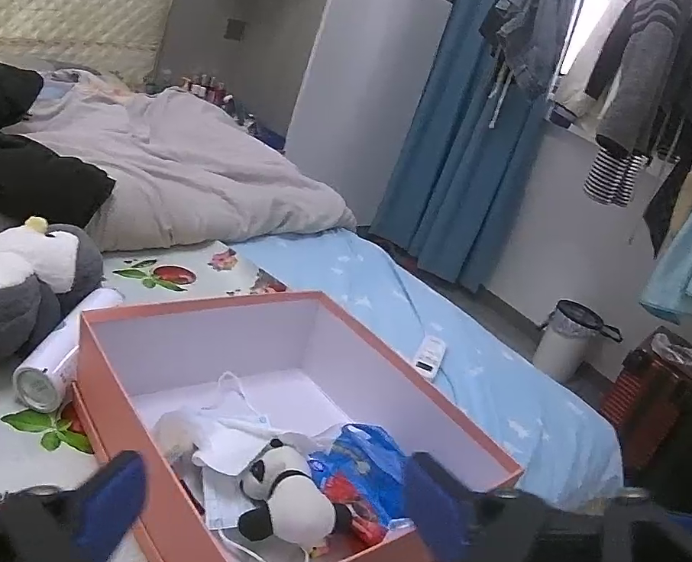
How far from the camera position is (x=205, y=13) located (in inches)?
83.63

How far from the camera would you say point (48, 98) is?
111.2cm

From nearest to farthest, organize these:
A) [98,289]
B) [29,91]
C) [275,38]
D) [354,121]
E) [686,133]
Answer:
[98,289] < [29,91] < [686,133] < [275,38] < [354,121]

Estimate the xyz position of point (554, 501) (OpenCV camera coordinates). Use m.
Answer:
(0.289, 0.288, 0.697)

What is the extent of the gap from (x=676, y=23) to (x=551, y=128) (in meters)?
1.37

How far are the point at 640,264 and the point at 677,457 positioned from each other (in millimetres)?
910

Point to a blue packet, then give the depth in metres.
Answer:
(365, 473), 0.540 metres

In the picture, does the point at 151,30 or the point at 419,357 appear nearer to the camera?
the point at 419,357

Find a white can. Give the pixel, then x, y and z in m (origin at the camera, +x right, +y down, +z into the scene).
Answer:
(56, 362), at (-0.293, 0.080, 0.524)

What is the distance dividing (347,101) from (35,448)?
2073 mm

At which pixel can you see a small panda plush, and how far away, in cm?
[289,495], 45.7 cm

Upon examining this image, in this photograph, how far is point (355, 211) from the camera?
275.3 cm

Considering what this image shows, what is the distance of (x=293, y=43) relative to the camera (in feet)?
6.96

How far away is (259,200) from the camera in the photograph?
3.583 feet

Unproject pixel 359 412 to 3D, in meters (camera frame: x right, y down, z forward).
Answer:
(0.017, 0.155, 0.665)

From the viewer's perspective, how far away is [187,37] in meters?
2.12

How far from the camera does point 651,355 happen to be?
163.9 centimetres

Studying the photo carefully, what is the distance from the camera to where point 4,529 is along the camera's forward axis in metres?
0.07

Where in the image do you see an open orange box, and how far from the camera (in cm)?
[438, 431], 57.5 cm

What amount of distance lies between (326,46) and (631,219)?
140.8 cm

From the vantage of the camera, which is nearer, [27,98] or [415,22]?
[27,98]
